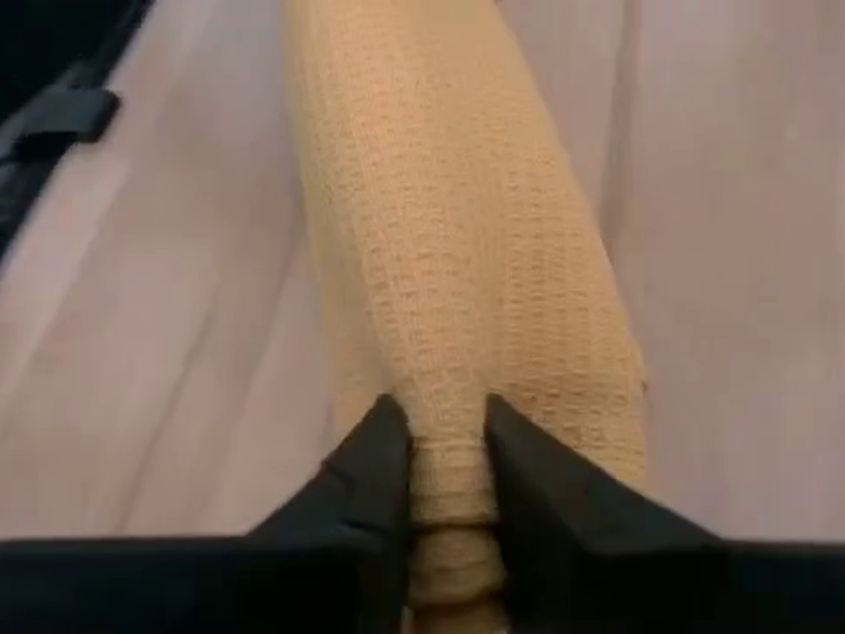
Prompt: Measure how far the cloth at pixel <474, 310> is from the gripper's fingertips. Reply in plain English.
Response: The straight-line distance between the gripper tips and the cloth at pixel <474, 310> is 0.8 inches.

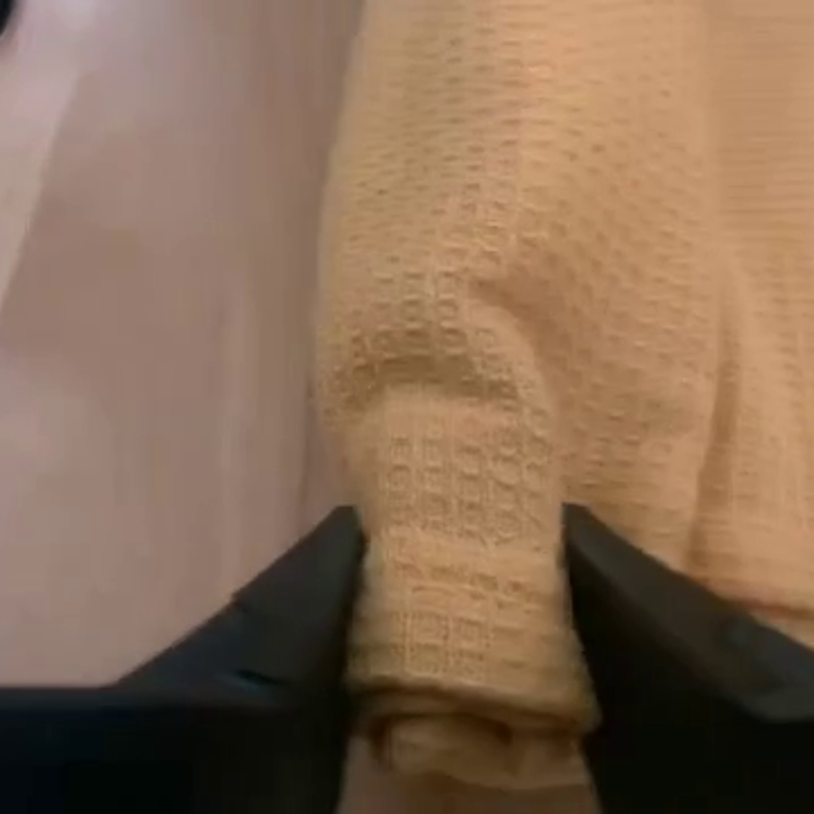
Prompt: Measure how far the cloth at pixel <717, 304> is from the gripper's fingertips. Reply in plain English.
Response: The straight-line distance between the gripper tips and the cloth at pixel <717, 304> is 2.3 inches.

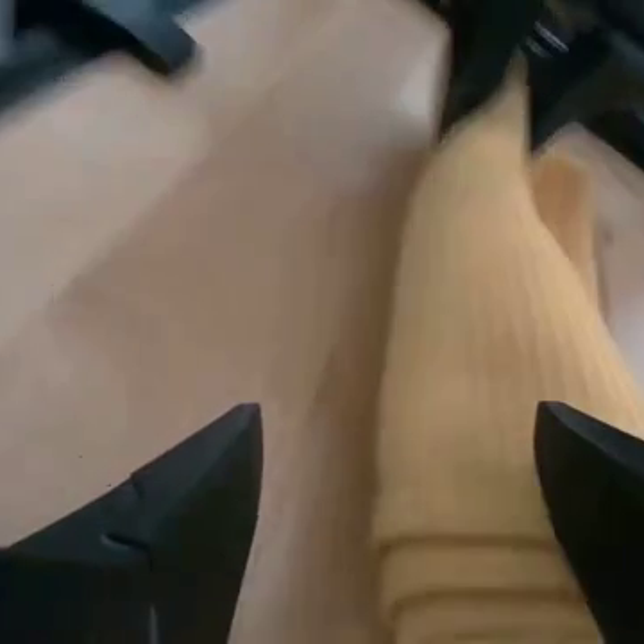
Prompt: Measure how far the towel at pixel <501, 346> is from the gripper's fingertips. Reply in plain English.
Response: The straight-line distance between the gripper tips and the towel at pixel <501, 346> is 2.0 inches.

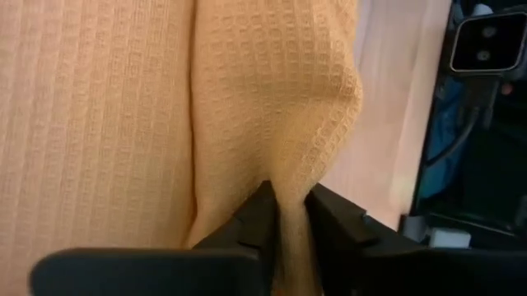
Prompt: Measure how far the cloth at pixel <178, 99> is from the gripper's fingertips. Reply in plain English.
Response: The straight-line distance between the gripper tips and the cloth at pixel <178, 99> is 2.3 inches.

